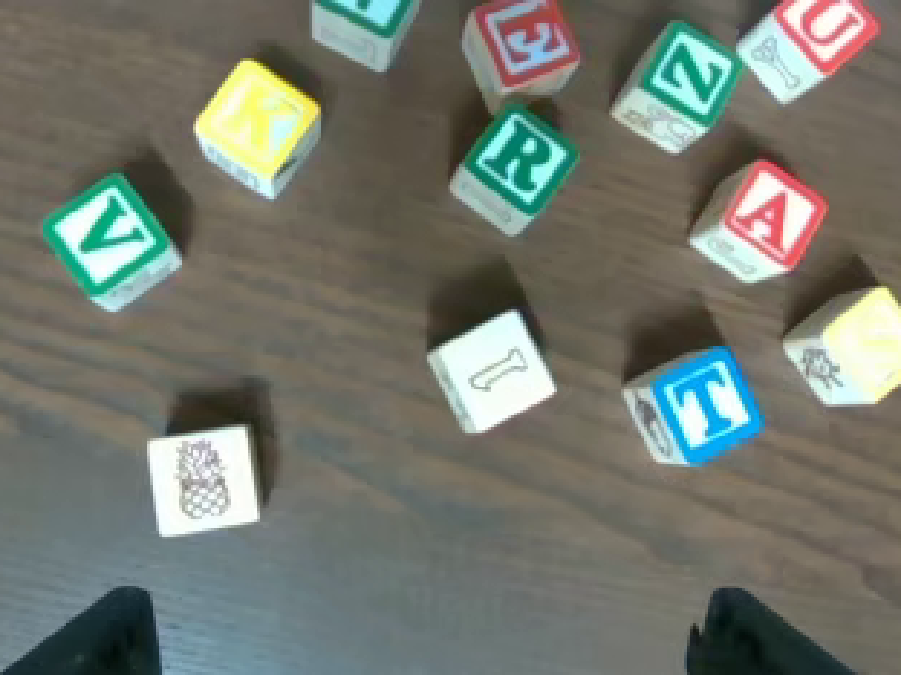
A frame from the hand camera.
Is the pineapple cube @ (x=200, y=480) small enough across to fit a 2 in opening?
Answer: Yes
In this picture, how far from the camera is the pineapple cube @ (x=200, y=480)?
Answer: I'd estimate 29 cm.
